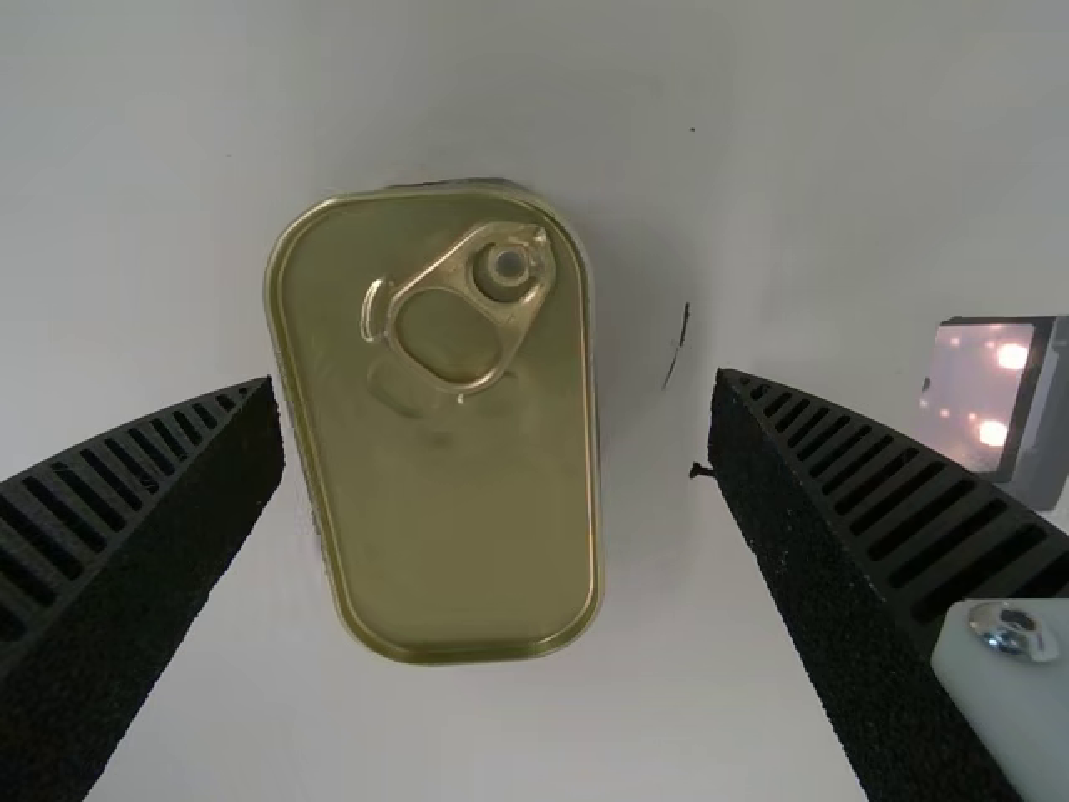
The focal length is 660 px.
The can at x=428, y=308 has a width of 57 millimeters.
